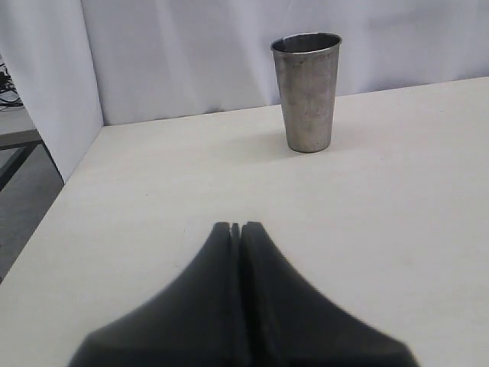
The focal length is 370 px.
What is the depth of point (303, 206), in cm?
42.7
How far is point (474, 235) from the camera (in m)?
0.357
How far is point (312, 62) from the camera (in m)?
0.448
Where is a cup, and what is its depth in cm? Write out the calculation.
Position in the image: (307, 92)
Opposite edges: (306, 33), (306, 152)
Apparent span = 152 - 33 = 119 px
Actual span ≈ 16.3 cm
Distance = focal length * actual span / apparent span = 370 * 16.3 / 119 = 50.7 cm
